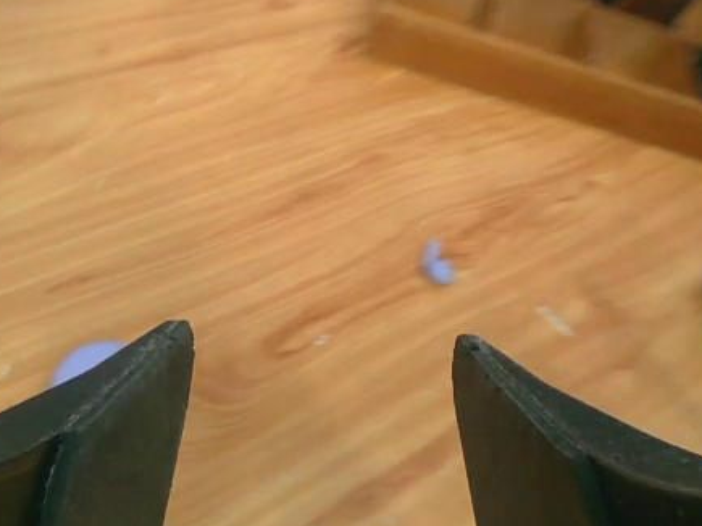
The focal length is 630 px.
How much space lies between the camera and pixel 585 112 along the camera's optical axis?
1.677 feet

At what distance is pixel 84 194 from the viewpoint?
36.7 centimetres

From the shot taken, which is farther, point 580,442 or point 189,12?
point 189,12

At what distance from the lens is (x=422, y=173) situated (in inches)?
17.63

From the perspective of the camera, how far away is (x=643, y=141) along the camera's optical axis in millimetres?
530

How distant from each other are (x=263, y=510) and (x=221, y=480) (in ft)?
0.083

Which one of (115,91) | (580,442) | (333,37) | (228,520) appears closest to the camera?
(580,442)

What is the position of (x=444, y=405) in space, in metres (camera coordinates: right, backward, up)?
(0.053, -0.359, -0.081)

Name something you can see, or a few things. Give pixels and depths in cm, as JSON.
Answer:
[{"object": "pale purple earbud", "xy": [438, 262], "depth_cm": 40.1}]

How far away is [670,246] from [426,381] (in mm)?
238

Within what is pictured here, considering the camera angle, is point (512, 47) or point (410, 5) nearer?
point (512, 47)

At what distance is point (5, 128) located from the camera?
14.79 inches

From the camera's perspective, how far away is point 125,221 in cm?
36.5

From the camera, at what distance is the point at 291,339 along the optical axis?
1.165ft

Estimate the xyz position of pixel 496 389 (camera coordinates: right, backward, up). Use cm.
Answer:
(2.5, -10.9, -2.2)

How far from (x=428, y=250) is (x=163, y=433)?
0.298m

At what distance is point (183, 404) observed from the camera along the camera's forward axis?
145mm

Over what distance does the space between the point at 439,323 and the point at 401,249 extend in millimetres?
55
